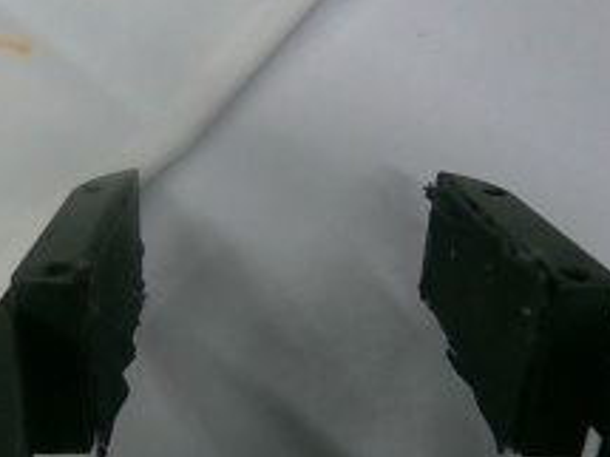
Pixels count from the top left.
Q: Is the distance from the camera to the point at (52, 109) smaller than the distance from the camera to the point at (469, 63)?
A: Yep
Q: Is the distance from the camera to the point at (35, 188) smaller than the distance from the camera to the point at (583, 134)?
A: Yep
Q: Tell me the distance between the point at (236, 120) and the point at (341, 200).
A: Approximately 2.9cm
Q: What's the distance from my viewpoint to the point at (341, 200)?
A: Approximately 13.2cm
